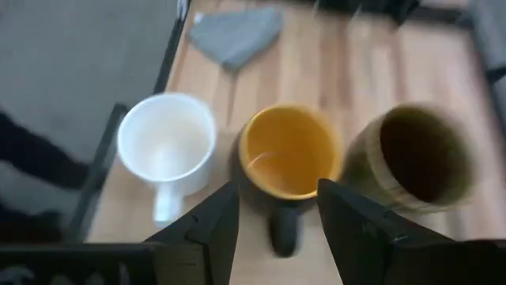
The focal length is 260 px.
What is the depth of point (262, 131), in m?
0.26
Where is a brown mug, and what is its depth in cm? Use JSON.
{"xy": [408, 169], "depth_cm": 29.6}
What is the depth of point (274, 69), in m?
0.57
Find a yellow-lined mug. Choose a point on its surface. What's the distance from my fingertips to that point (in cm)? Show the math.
Where the fingertips would meet: pixel (279, 187), depth ≈ 10.9 cm
Yellow-lined mug: pixel (299, 146), depth ≈ 28.0 cm
Forward = object depth - fingertip depth = 28.0 - 10.9 = 17.1 cm
Right of the fingertips ≈ 3.9 cm
Down from the fingertips ≈ -1.6 cm
Total distance = sqrt(forward^2 + right^2 + down^2) = sqrt(17.1^2 + 3.9^2 + (-1.6)^2) = 17.6 cm
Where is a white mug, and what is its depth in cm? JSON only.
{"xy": [168, 127], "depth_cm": 27.5}
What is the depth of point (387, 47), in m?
0.63
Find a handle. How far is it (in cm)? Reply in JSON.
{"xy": [283, 221], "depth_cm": 24.3}
